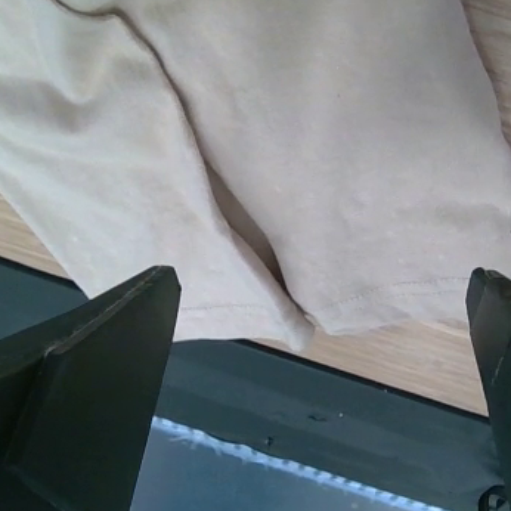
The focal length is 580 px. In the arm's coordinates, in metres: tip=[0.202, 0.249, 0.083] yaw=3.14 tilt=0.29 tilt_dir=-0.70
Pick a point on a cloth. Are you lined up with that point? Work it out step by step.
Cloth: at (257, 62)
Spot straight below the gripper: (370, 132)
Error right in the image ≈ -0.040 m
Error up in the image ≈ 0.022 m
Image right, in the arm's axes = (cos(yaw), sin(yaw)) = (cos(3.14), sin(3.14)) = (-1.000, 0.002)
Image up, in the arm's axes = (-sin(yaw), cos(yaw)) = (-0.002, -1.000)
Move = error right * image right + error up * image up = -0.040 * (-1.000, 0.002) + 0.022 * (-0.002, -1.000) = (0.040, -0.022) m
Target = tip + move = (0.202, 0.249) + (0.040, -0.022) = (0.242, 0.227) m
Length of the move = sqrt(0.040^2 + (-0.022)^2) = 0.046 m
Lined up (within 0.02 m)? 0.046 >= 0.02, so no
